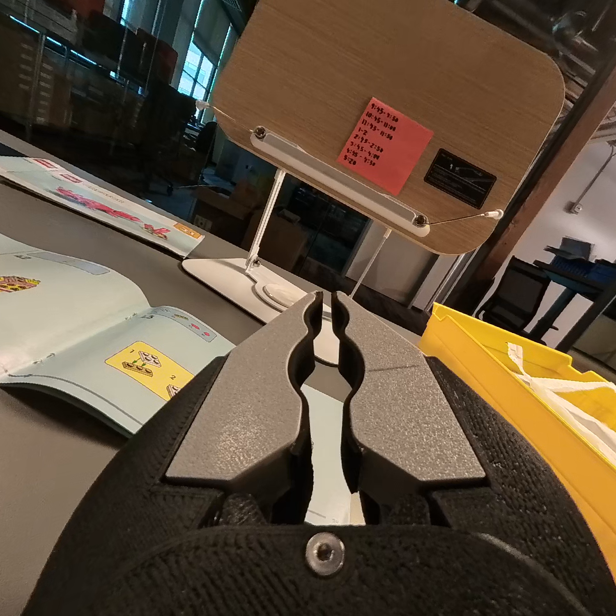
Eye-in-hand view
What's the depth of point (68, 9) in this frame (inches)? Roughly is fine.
119 in
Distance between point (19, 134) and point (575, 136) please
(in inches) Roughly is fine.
169 in
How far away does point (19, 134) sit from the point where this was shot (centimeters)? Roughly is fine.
291 cm
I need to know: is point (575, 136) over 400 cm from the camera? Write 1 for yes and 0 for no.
0
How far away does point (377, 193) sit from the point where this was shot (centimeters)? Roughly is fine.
34 cm
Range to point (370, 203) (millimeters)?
353 mm
